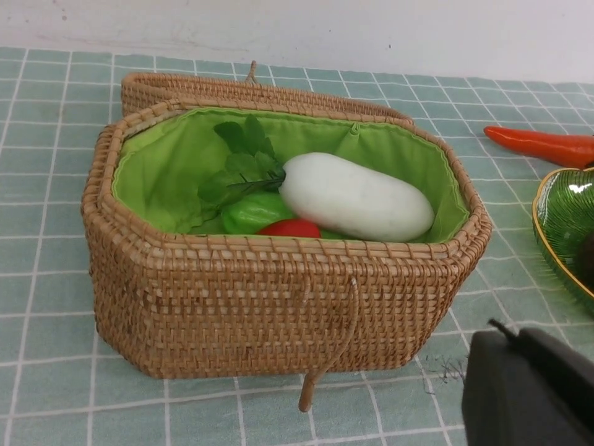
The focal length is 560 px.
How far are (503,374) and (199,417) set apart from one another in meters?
0.324

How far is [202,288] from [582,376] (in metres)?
0.258

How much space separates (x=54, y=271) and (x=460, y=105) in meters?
0.583

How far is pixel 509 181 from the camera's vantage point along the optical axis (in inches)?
26.43

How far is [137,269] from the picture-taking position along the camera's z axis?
317 millimetres

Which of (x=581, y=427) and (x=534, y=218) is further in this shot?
(x=534, y=218)

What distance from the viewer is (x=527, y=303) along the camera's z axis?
0.527 meters

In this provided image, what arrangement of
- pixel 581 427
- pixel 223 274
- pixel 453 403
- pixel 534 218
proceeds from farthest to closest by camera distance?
pixel 534 218, pixel 453 403, pixel 223 274, pixel 581 427

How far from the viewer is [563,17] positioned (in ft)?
2.648

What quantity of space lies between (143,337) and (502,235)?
1.306 feet

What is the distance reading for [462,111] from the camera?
78.1 cm

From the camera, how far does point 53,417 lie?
0.364 m

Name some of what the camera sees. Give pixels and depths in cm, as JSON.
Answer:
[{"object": "green gourd", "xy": [252, 212], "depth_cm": 41.4}]

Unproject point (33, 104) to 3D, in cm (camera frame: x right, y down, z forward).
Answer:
(-28.1, -12.6, 59.8)

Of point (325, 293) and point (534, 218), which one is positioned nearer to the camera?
point (325, 293)

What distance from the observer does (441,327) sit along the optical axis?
486 millimetres

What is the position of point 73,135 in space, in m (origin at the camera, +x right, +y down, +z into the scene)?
(-0.228, -0.090, 0.574)

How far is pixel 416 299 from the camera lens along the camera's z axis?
1.216ft
